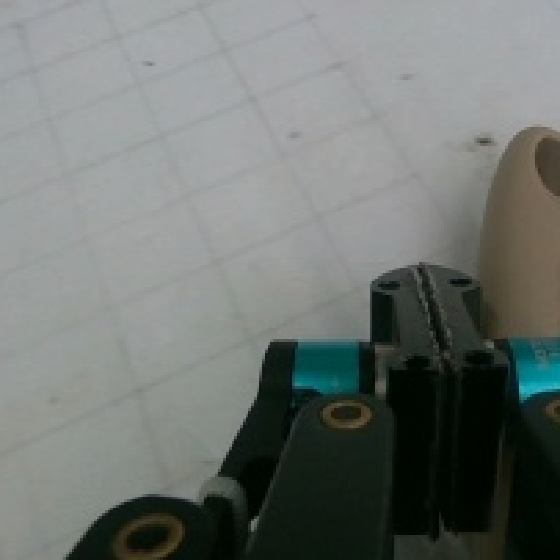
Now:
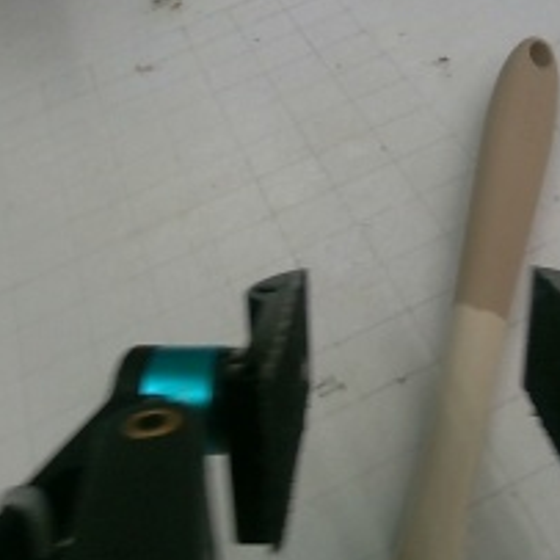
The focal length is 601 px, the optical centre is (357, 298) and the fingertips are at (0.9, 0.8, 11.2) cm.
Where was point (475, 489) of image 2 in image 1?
out of view
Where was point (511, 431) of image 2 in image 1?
out of view
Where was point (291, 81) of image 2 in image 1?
[208, 161]
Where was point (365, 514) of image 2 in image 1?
out of view
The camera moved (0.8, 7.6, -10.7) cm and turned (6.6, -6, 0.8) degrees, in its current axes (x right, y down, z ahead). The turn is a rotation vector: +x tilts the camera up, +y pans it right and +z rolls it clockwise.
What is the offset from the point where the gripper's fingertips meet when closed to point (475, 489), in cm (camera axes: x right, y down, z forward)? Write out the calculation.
In image 1: out of view, so can't triangulate
Depth by eye: about 14.9 cm
Right of the camera = (x - centre x) * depth / focal length = (475 - 357) * 14.9 / 601 = 2.9 cm
Down from the camera = (y - centre y) * depth / focal length = (489 - 298) * 14.9 / 601 = 4.7 cm
Offset = (right, down, depth) - fingertips = (2.9, 4.7, 14.9) - (0.9, 0.8, 11.2) = (2.0, 3.9, 3.7) cm
If I closed now, would that point be between the fingertips? no
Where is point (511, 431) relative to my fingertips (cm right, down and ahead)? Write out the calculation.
In image 1: out of view, so can't triangulate
Depth by eye: about 15.5 cm
Right of the camera = (x - centre x) * depth / focal length = (511 - 357) * 15.5 / 601 = 4.0 cm
Down from the camera = (y - centre y) * depth / focal length = (431 - 298) * 15.5 / 601 = 3.4 cm
Offset = (right, down, depth) - fingertips = (4.0, 3.4, 15.5) - (0.9, 0.8, 11.2) = (3.1, 2.6, 4.3) cm
If I closed now, would that point be between the fingertips? no
